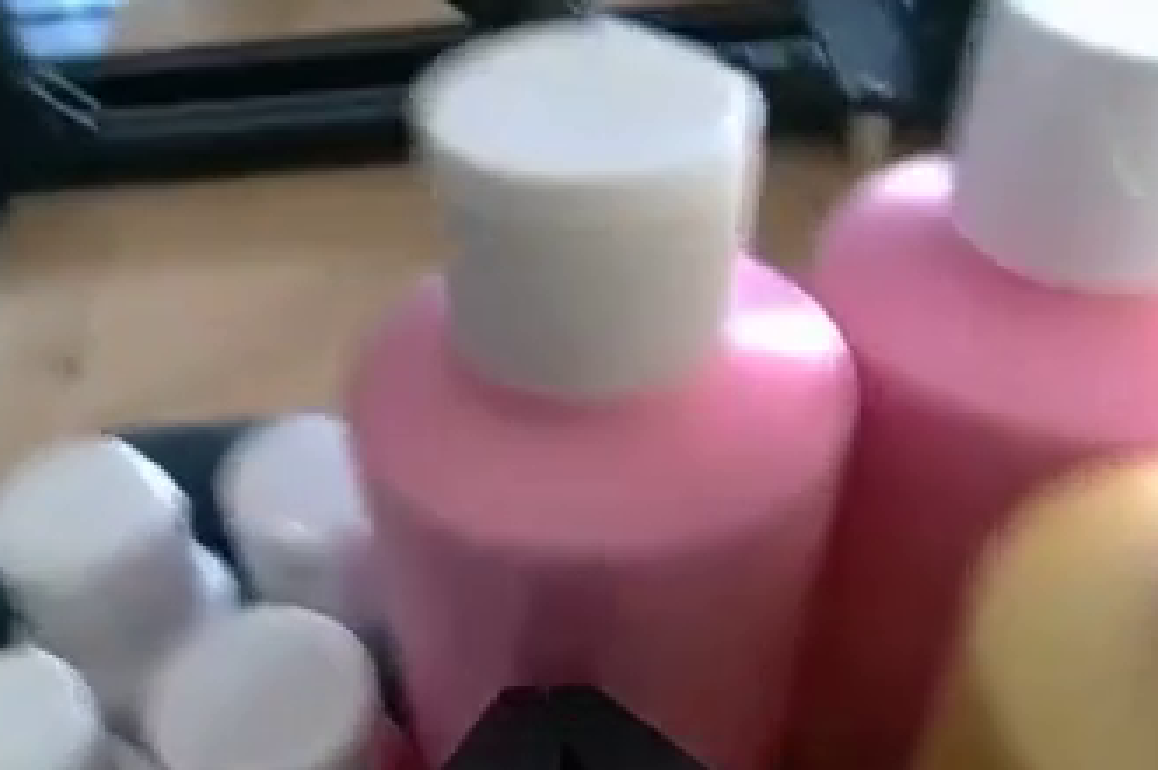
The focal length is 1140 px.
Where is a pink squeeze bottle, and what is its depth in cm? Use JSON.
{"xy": [603, 404], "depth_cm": 9.9}
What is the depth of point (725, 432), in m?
0.10
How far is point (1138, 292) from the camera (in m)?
0.10
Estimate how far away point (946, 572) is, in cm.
11.7
